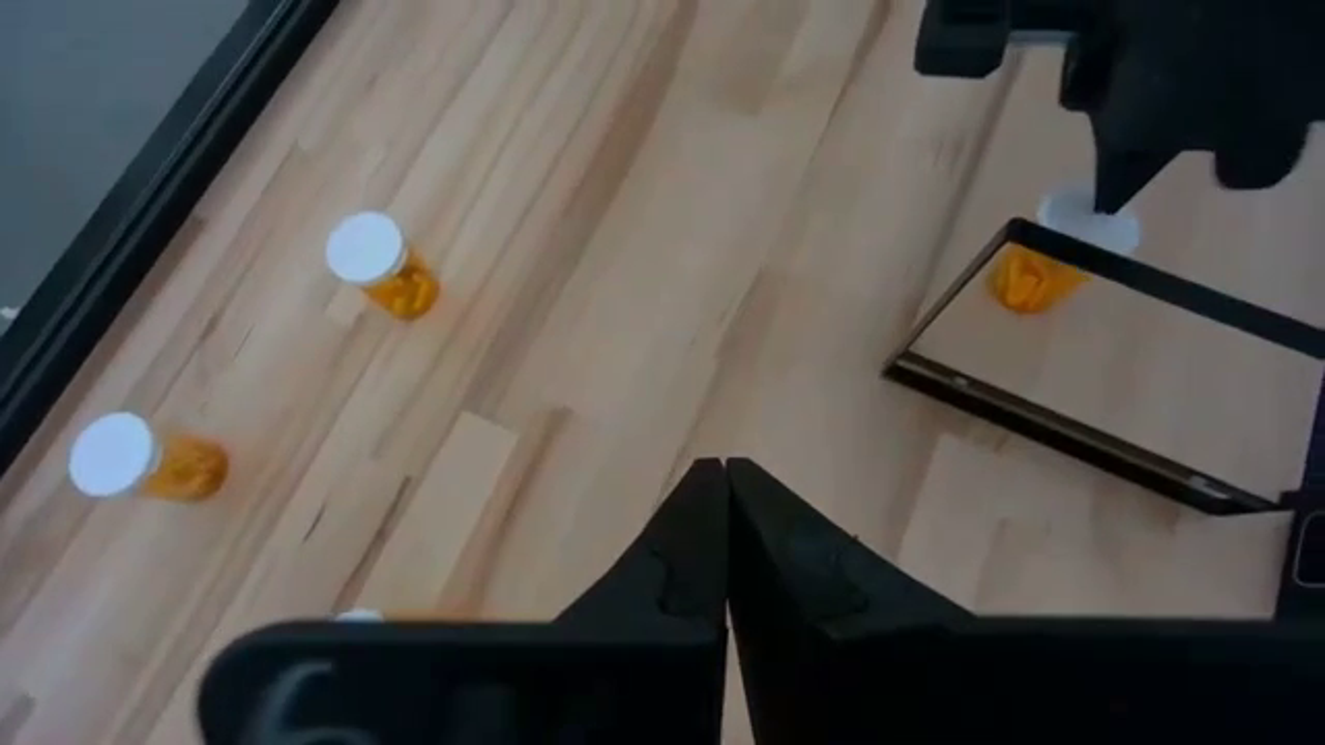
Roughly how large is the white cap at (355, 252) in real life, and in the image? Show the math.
Physical span ≈ 4.5 cm
Endpoints: (329, 266), (399, 231)
Apparent span = √((399 - 329)² + (266 - 231)²) = 78 px
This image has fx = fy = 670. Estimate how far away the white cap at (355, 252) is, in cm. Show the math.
Depth = focal length · physical span / apparent span = 670 · 4.5 / 78 = 38.7 cm
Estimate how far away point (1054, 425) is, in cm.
37.1
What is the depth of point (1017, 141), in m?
0.409
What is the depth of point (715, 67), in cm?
48.8
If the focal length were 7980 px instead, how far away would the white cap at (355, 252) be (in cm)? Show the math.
Depth = focal length · physical span / apparent span = 7980 · 4.5 / 78 = 460.4 cm
